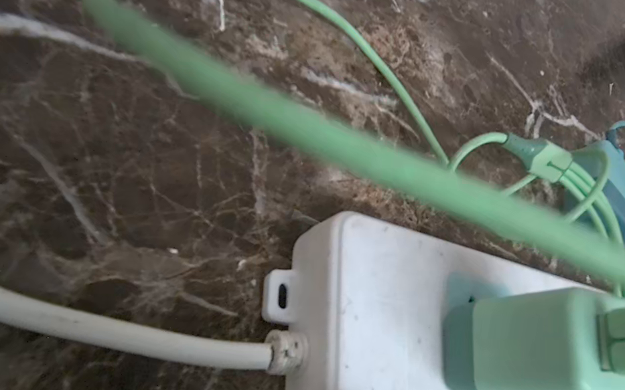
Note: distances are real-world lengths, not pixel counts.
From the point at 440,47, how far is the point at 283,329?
0.539ft

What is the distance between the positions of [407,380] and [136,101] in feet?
0.36

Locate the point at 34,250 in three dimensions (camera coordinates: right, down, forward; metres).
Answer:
(-0.067, 0.014, 0.119)

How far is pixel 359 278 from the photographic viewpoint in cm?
12.5

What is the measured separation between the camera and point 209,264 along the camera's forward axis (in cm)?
13.8

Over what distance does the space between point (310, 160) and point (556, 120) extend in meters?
0.19

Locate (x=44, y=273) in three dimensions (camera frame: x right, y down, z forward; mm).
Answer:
(-65, 19, 118)

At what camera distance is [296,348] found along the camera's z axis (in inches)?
4.76

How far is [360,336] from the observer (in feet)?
0.39

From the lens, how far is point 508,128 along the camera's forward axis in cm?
24.7

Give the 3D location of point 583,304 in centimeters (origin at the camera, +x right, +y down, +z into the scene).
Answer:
(6.5, 2.5, 9.9)

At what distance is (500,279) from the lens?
0.514 feet

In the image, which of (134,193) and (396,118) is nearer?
(134,193)

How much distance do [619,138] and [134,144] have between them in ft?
1.11

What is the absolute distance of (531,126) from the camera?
26.1 cm

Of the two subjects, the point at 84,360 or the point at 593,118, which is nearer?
the point at 84,360

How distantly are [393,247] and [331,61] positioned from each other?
8.8cm

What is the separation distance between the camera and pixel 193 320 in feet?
0.43

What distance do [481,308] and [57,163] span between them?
121 mm

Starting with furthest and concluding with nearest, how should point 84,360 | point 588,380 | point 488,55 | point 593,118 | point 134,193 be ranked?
point 593,118 > point 488,55 > point 134,193 > point 84,360 > point 588,380

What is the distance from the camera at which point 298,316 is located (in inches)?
5.24

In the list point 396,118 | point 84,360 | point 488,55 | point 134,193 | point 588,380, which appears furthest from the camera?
point 488,55

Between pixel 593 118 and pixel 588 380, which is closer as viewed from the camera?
pixel 588 380
